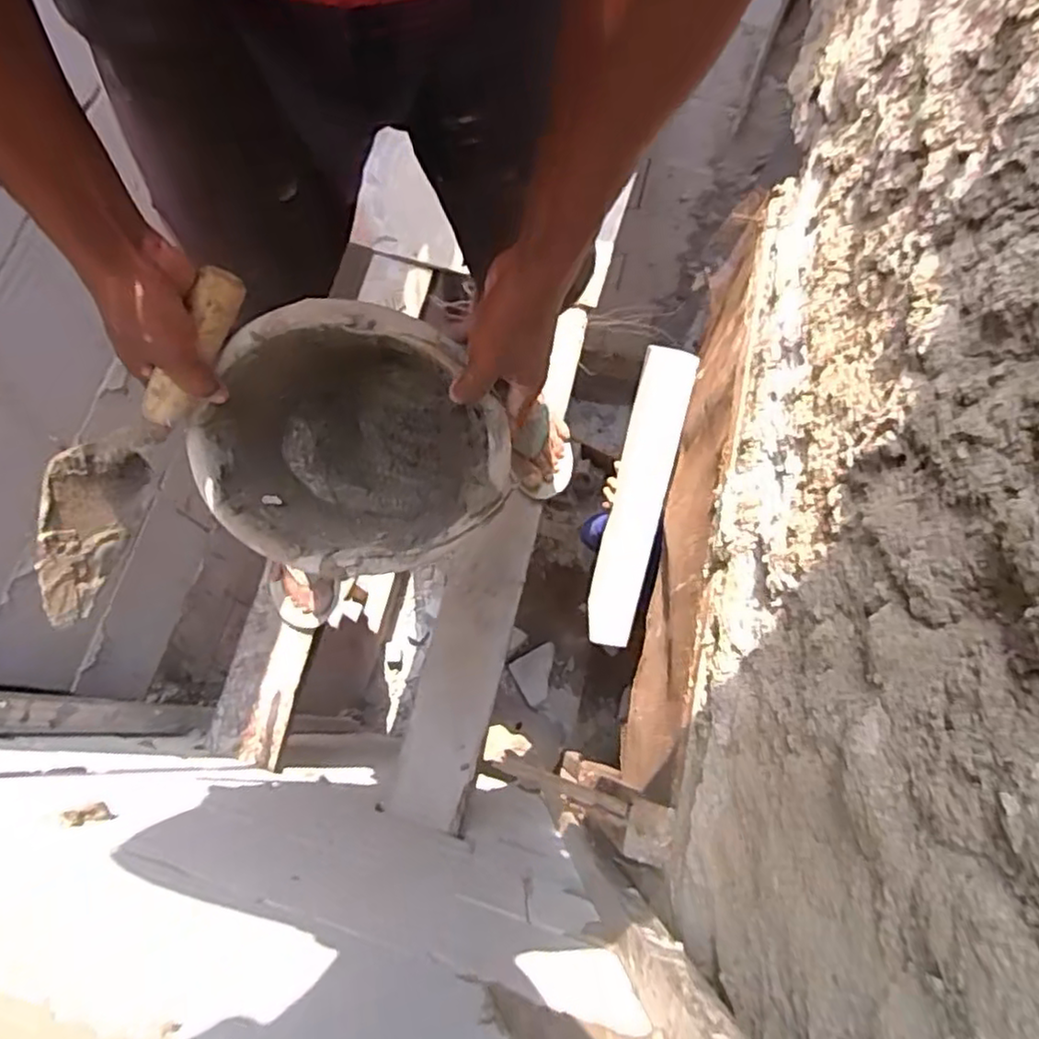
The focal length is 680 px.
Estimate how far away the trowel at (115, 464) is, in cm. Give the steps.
Opposite edges: (212, 267), (46, 619)
True span ≈ 31.4 cm
Apparent span = √((212 − 46)² + (619 − 267)²) = 389 px
Distance = focal length × true span ÷ apparent span = 680 × 31.4 ÷ 389 = 54.9 cm
